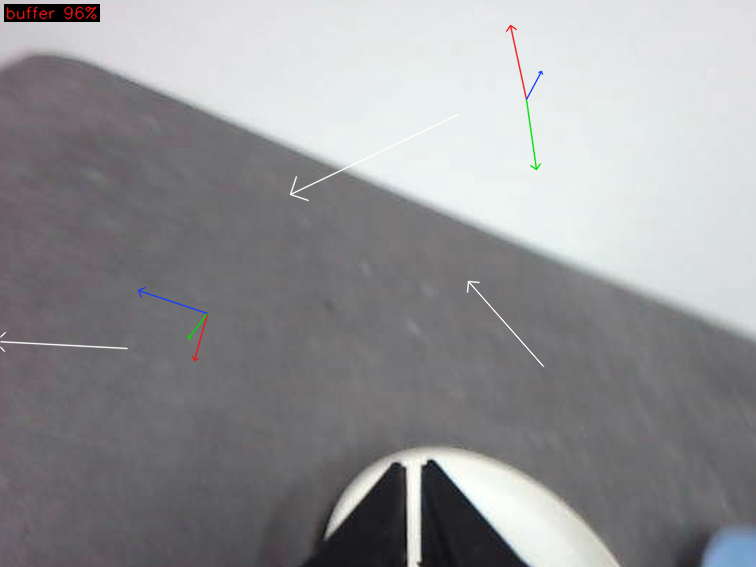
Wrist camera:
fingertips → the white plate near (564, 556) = 0.335 meters.
